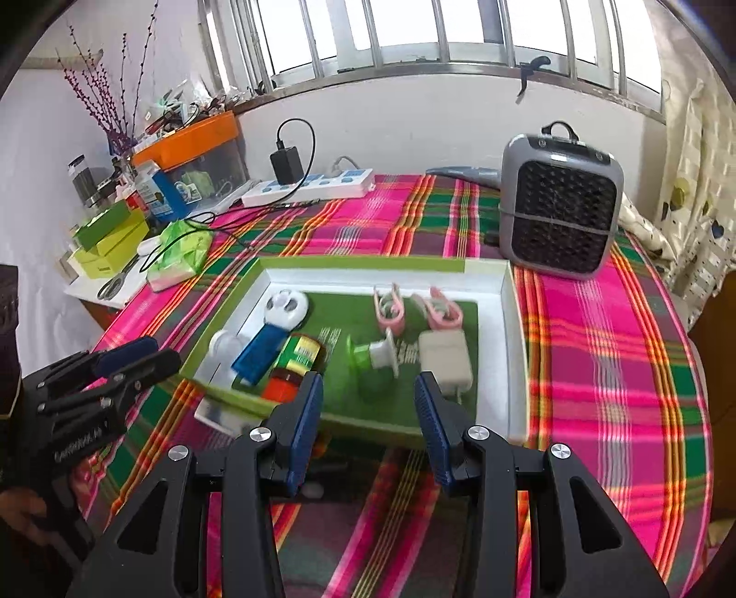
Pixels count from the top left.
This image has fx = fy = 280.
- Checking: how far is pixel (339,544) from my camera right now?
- Roughly 120 mm
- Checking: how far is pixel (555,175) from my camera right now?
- Roughly 170 mm
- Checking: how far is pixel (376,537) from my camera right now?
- Roughly 121 mm
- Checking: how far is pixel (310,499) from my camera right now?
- Roughly 130 mm
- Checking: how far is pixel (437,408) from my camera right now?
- Roughly 91 mm
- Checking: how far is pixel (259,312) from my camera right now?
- Roughly 265 mm
